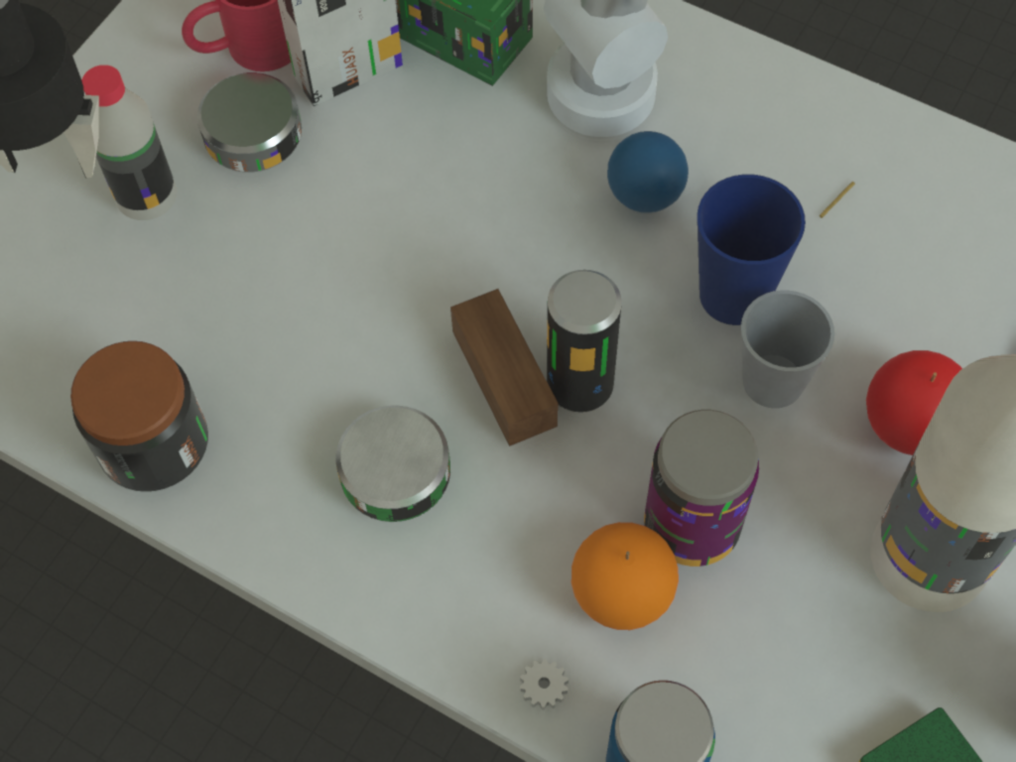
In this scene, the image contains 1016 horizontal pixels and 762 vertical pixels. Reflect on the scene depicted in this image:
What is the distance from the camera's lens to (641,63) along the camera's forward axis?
127.4cm

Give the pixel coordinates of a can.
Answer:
(249, 122)

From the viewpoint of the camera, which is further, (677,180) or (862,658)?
(677,180)

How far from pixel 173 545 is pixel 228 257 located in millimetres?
255

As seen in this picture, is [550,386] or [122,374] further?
[550,386]

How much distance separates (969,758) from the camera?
106.0 centimetres

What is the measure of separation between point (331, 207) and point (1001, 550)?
0.607 meters

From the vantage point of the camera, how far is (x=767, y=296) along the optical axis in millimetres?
1167

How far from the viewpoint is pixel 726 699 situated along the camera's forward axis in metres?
1.108

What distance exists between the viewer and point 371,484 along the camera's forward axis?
45.34 inches

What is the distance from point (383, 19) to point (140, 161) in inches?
9.44

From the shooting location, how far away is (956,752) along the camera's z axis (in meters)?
1.062

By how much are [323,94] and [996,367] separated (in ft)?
2.181

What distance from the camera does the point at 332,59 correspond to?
51.90 inches

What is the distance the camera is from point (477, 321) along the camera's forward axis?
1.208 m

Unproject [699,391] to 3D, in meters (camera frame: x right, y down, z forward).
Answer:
(0.151, 0.008, 1.222)

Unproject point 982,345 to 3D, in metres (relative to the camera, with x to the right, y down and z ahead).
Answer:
(0.377, -0.028, 1.237)
